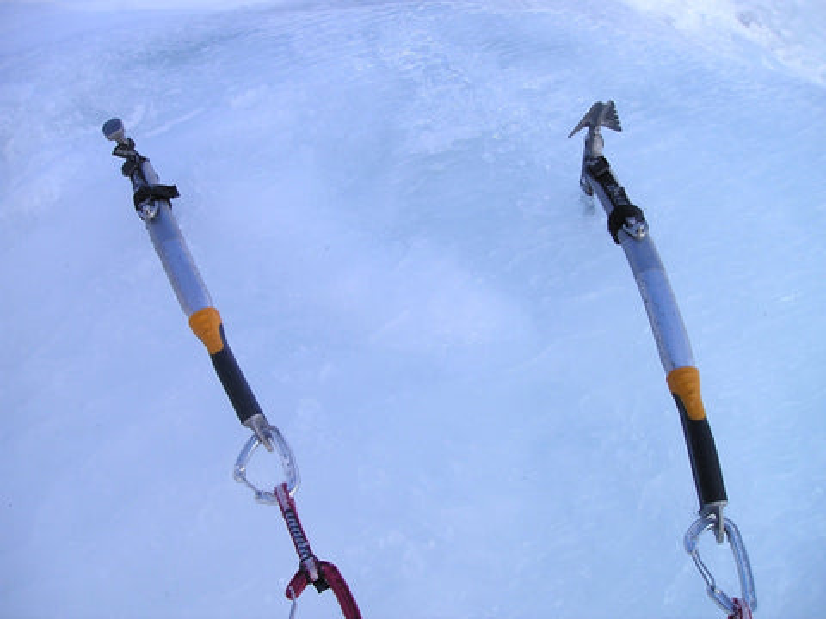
For this image, determine the depth of the black rubber grip at (702, 458). Measure in cm. Answer in JSON. -> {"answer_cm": 93.9}
How far from the camera would you say the orange grip at (687, 391) is, in cm? Answer in JSON. -> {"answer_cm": 99.0}
Which object has the greater depth, the ice axe head at (599, 119) or the carabiner at (284, 465)? Answer in JSON. -> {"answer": "ice axe head"}
the silver carabiner at (739, 563) or the spot at (470, 174) nearer to camera
Answer in JSON. -> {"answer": "silver carabiner at (739, 563)"}
If I'm looking through this camera, how far away is the spot at (682, 67), in cm? Answer in JSON. -> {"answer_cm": 155.5}
Please verify whether the lens is less than 69 centimetres from the spot at (596, 322). Answer in JSON. -> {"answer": false}
